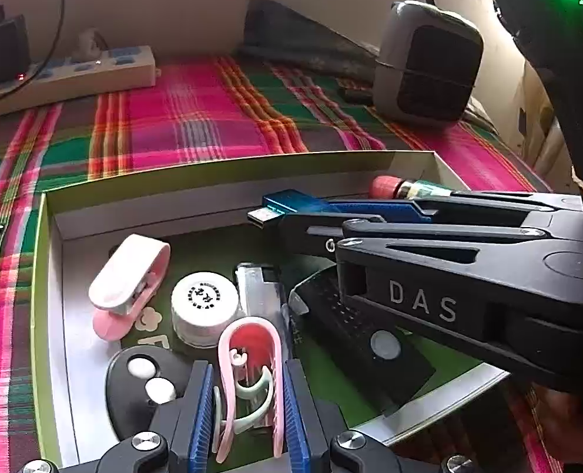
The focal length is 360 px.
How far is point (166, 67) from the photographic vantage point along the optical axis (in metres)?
0.36

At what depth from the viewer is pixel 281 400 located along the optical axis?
0.10m

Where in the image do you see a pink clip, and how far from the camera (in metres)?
[249, 378], 0.116 metres

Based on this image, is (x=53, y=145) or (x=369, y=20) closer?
(x=53, y=145)

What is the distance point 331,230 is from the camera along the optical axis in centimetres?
14.2

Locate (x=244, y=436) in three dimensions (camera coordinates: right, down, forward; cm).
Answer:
(-1.6, 7.3, 11.8)

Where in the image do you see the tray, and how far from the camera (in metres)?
(46,325), 0.109 metres

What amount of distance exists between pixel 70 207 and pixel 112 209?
21 millimetres

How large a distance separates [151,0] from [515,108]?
1.809 feet

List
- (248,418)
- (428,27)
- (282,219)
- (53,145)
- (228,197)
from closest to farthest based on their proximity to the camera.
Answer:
(248,418) < (282,219) < (228,197) < (53,145) < (428,27)

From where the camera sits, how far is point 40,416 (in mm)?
76

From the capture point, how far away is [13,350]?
0.12 metres

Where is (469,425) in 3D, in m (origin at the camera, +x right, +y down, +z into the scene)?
(0.088, 0.085, 0.139)

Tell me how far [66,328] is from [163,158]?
0.14m

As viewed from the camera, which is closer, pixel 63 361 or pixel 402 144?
pixel 63 361

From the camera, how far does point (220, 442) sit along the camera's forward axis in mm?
100

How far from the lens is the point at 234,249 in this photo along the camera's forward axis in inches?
7.13

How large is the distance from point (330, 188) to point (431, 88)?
203 millimetres

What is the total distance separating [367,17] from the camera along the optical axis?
0.44m
